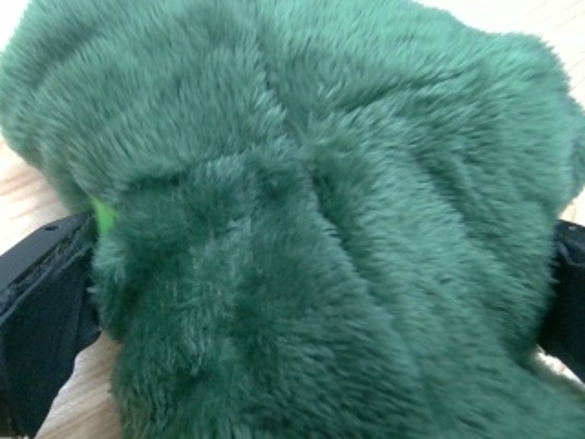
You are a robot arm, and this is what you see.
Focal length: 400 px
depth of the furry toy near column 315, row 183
73 millimeters
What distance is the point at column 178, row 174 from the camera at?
73 millimeters
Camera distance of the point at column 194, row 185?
72 millimeters
